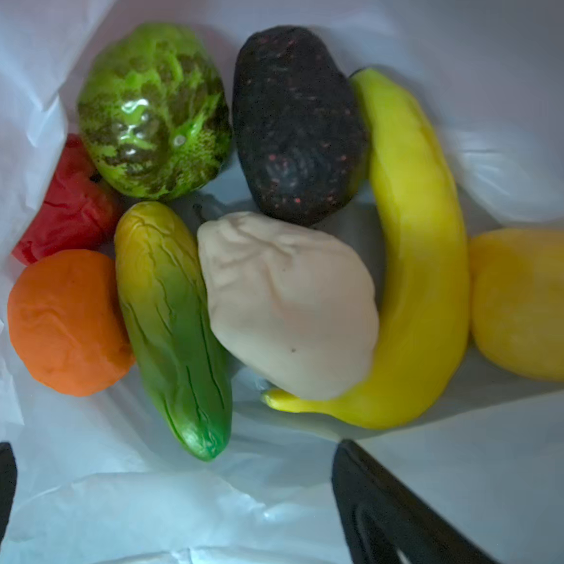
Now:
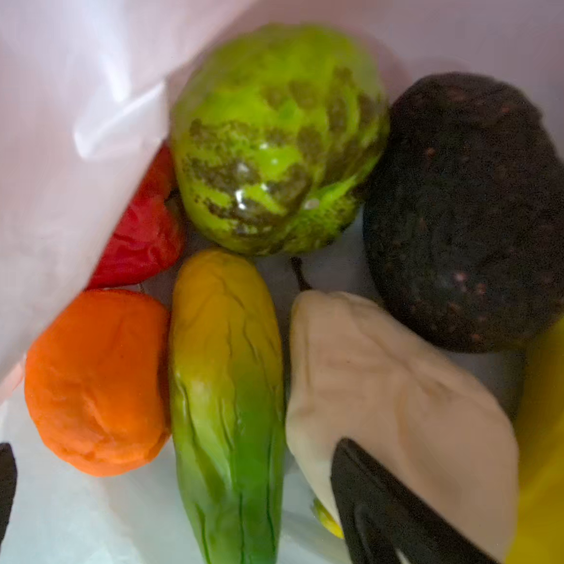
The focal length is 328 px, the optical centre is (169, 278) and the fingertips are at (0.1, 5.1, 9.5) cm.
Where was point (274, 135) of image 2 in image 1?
[126, 94]
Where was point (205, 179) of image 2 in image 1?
[96, 141]
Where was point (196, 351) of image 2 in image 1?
[131, 272]
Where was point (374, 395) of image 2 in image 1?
[252, 274]
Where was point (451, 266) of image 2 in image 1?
[266, 153]
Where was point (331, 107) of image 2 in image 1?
[158, 67]
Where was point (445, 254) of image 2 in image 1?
[262, 146]
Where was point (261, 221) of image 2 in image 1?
[140, 157]
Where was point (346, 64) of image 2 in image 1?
[164, 39]
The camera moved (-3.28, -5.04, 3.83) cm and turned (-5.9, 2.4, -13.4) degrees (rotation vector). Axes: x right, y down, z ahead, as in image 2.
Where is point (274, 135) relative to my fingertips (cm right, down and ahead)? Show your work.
Match in image 1: (126, 94)
Lens distortion: small
Without the rotation = (126, 94) rotated by (5.9, -2.4, 13.4) degrees = (160, 39)
Shift in x = 160 − 274 = -114 px
Pixels from centre = 160 − 169 = -9 px
Depth = (focal length × move right − pixels from centre × move ahead) ÷ shift = (328 × (-3.28) − (-9) × 3.83) ÷ (-114) = (-1075.84 − (-34.47)) ÷ (-114) = -1041.37 ÷ (-114) = 9.1 cm
Right of the camera ≈ 2.9 cm
Down from the camera ≈ -3.8 cm
Offset = (right, down, depth) − fingertips = (2.9, -3.8, 9.1) − (0.1, 5.1, 9.5) = (2.8, -8.9, -0.4) cm
Between the fingers? no
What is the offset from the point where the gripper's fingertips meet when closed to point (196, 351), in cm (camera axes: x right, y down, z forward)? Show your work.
Match in image 1: (131, 272)
Lens distortion: small
Without the rotation = (131, 272) rotated by (5.9, -2.4, 13.4) degrees = (123, 228)
Shift in y = 228 − 351 = -123 px
Pixels from centre = 228 − 278 = -50 px
Depth = (focal length × move down − pixels from centre × move ahead) ÷ shift = (328 × (-5.04) − (-50) × 3.83) ÷ (-123) = (-1653.12 − (-191.5)) ÷ (-123) = -1461.62 ÷ (-123) = 11.9 cm
Right of the camera = (x − centre x) × depth ÷ focal length = (196 − 169) × 11.9 ÷ 328 = 1.0 cm
Down from the camera = (y − centre y) × depth ÷ focal length = (351 − 278) × 11.9 ÷ 328 = 2.6 cm
Offset = (right, down, depth) − fingertips = (1.0, 2.6, 11.9) − (0.1, 5.1, 9.5) = (0.9, -2.5, 2.4) cm
Between the fingers? no
